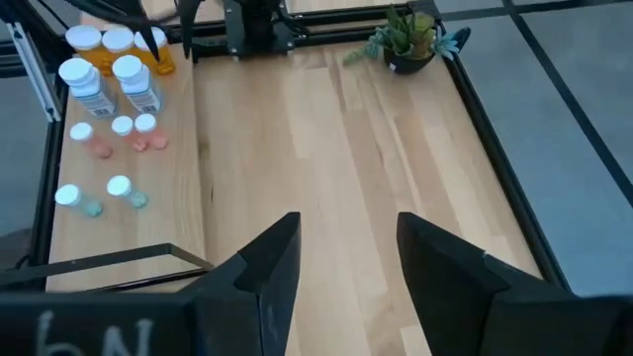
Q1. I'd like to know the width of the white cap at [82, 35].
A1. Approximately 0.051 metres.

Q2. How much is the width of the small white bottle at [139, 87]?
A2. I'd put it at 0.044 metres.

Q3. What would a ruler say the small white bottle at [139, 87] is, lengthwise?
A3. It's about 0.089 metres long.

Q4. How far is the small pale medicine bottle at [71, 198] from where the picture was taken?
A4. Around 0.382 metres.

